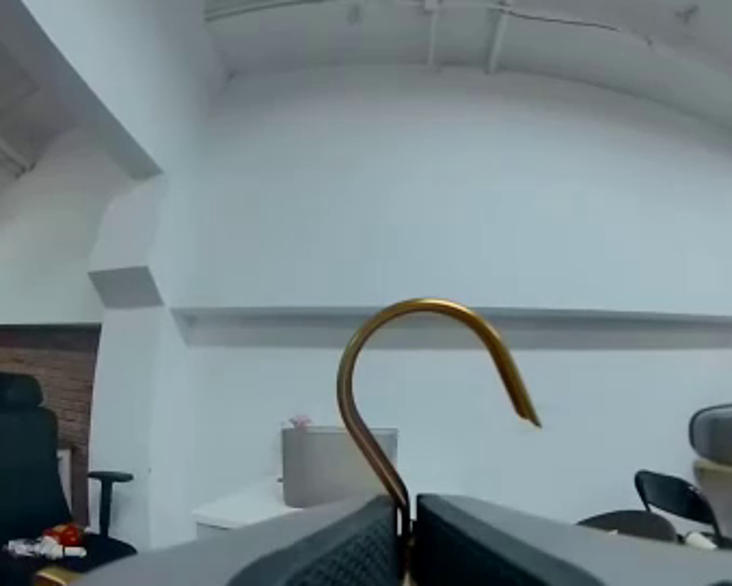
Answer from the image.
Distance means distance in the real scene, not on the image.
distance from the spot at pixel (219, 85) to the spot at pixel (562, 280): 2.32 m
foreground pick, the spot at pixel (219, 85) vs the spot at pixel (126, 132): the spot at pixel (126, 132)
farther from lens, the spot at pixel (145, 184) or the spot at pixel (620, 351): the spot at pixel (145, 184)
